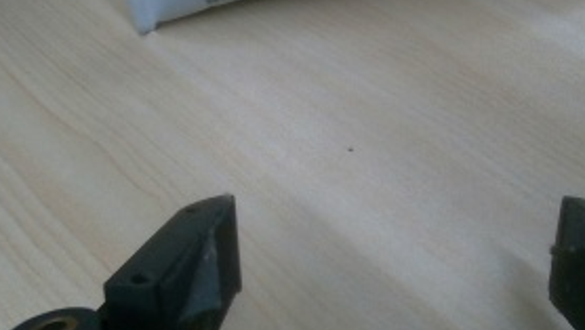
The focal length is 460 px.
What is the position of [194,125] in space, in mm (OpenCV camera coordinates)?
(-30, -12, 152)

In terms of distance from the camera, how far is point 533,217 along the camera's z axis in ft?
0.382

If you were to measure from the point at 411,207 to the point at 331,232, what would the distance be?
0.023 meters

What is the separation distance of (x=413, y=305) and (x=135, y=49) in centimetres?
12.8

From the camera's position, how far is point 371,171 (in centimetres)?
13.2

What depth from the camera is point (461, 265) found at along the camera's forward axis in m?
0.115

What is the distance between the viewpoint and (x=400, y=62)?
147 mm

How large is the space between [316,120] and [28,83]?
10.4 centimetres

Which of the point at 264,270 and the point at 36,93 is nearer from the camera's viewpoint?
the point at 264,270

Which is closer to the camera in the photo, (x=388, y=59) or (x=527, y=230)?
(x=527, y=230)

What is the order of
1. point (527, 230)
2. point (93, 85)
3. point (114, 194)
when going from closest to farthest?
point (527, 230) → point (114, 194) → point (93, 85)

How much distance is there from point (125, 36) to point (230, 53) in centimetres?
4.1

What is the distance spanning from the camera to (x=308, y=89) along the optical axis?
149 millimetres

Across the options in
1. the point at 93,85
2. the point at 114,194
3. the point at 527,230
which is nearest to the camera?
the point at 527,230

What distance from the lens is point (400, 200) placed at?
0.126 metres

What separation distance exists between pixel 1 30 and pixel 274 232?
0.449 ft

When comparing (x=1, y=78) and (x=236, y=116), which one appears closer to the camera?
(x=236, y=116)

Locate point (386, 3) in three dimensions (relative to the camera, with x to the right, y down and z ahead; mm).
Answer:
(33, -56, 160)

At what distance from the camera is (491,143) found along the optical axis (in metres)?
0.128

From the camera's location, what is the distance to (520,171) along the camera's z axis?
123 mm

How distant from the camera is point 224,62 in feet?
0.528

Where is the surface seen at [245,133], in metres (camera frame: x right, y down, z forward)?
(-0.014, -0.010, 0.146)

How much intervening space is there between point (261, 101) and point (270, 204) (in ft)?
0.118
